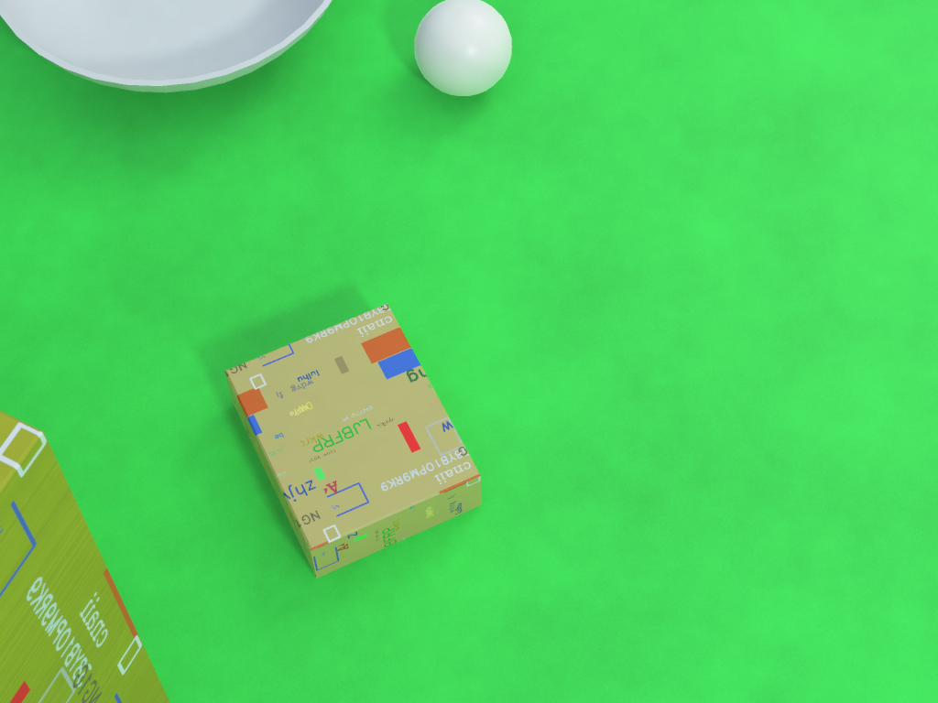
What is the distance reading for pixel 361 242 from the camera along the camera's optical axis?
785 millimetres

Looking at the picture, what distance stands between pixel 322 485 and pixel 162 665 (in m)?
0.090

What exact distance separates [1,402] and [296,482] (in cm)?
13.7

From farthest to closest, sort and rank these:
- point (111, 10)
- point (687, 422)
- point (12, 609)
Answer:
point (111, 10) > point (687, 422) > point (12, 609)

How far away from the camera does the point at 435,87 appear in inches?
31.92

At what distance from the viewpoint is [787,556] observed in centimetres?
71.0

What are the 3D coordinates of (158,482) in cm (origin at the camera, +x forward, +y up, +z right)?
(73.0, -5.2, -12.3)

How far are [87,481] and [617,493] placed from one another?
20.9 cm

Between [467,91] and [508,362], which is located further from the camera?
[467,91]

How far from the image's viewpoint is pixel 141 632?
2.292 feet

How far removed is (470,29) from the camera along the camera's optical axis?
788 millimetres

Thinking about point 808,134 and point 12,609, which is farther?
point 808,134

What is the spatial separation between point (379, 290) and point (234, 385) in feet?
0.280

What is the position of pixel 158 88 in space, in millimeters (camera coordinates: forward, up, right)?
(782, 111, -131)

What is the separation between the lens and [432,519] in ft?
2.337

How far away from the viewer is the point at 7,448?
1.592ft

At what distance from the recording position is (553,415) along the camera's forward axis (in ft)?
2.435
